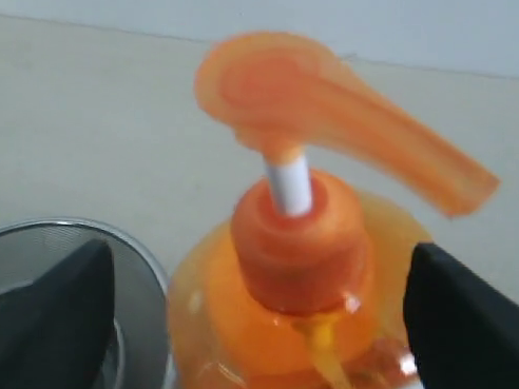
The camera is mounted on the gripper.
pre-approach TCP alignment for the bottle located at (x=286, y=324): Right 0.6 cm / down 2.5 cm
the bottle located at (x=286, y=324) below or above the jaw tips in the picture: Below
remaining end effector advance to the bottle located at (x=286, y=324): 1.4 cm
